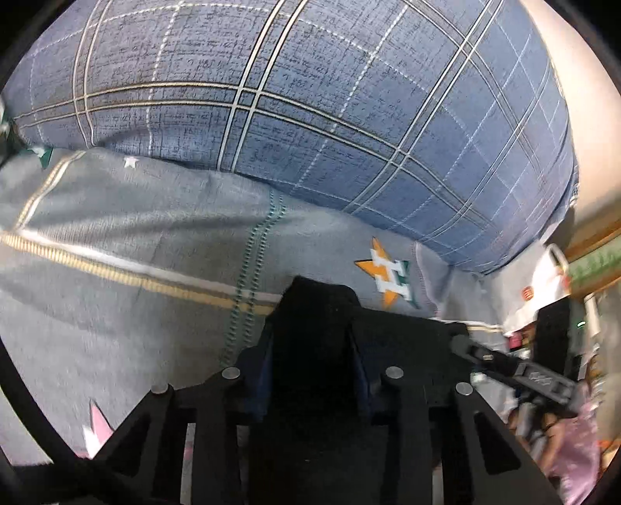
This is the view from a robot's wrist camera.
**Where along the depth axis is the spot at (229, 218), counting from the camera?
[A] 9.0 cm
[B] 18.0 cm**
B

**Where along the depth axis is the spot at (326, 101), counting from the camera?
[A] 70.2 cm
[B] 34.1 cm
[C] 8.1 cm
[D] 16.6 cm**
D

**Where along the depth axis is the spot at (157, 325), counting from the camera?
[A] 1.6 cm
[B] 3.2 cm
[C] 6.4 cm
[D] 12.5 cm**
D

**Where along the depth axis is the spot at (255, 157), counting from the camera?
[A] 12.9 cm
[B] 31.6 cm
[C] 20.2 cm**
C

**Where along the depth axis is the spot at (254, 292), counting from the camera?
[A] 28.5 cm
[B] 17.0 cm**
B

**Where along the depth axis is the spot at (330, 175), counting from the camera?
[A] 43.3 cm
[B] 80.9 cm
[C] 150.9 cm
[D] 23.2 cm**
D

